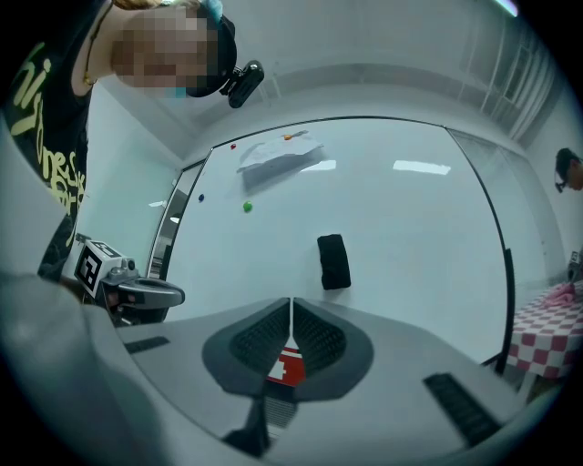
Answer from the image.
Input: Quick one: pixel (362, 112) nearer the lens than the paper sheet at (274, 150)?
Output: No
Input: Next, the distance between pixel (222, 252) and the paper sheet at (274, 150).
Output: 39.9 centimeters
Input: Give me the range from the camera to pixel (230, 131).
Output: 150.3 centimeters
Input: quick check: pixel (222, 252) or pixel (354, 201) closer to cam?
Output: Pixel (354, 201)
